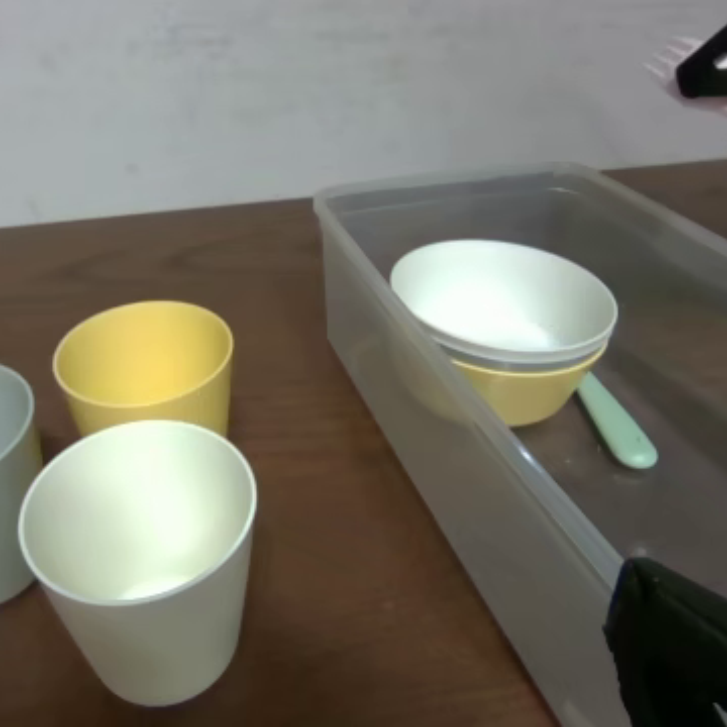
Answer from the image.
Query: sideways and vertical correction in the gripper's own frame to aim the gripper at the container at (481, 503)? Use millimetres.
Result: right 76; down 85
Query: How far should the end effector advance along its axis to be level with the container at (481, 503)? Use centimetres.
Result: 13.0
